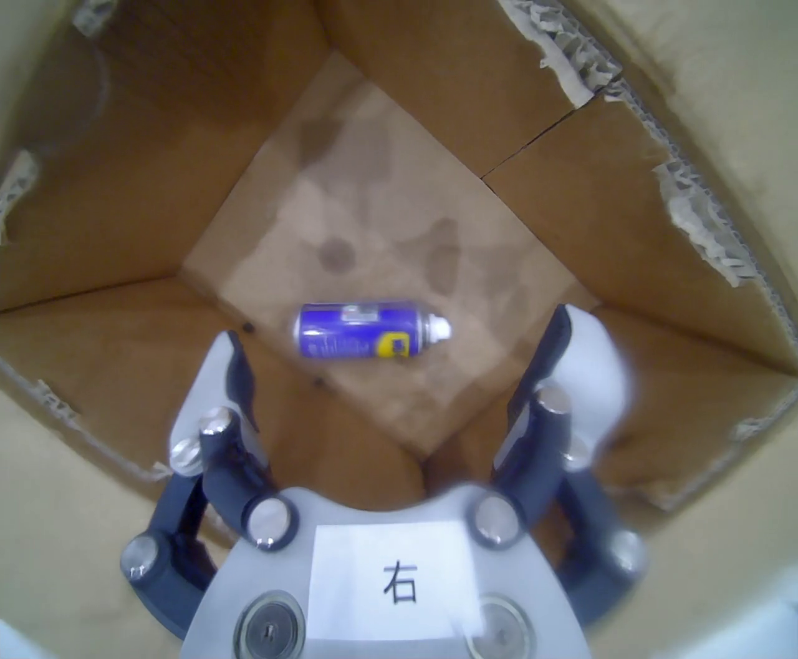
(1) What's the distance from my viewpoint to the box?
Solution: 147mm
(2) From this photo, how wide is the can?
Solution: 42mm
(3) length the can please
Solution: 121mm
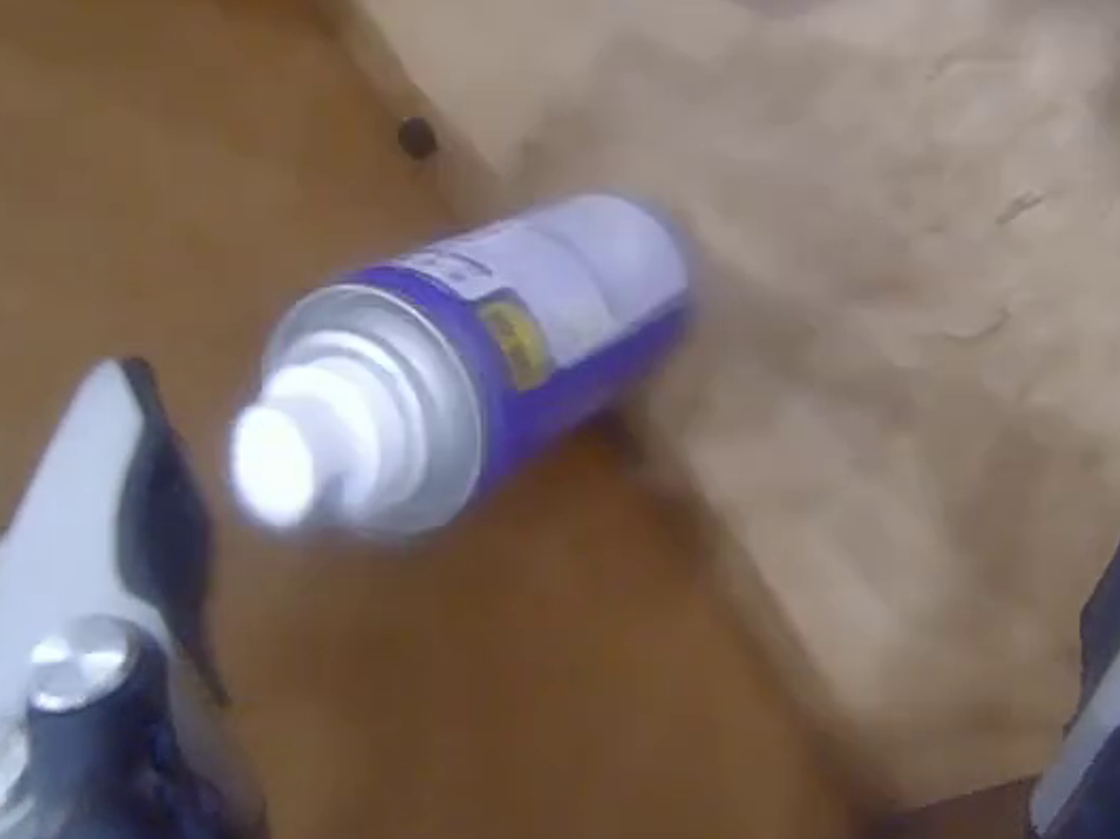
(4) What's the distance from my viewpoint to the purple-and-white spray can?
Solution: 168mm
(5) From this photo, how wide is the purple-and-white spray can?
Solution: 43mm
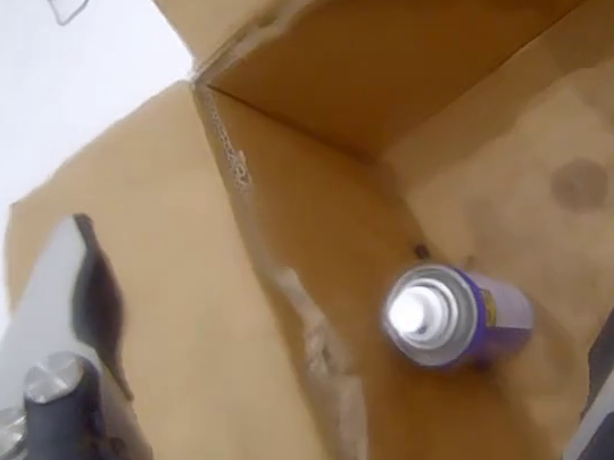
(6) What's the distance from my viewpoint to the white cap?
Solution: 225mm
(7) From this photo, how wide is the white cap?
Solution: 26mm
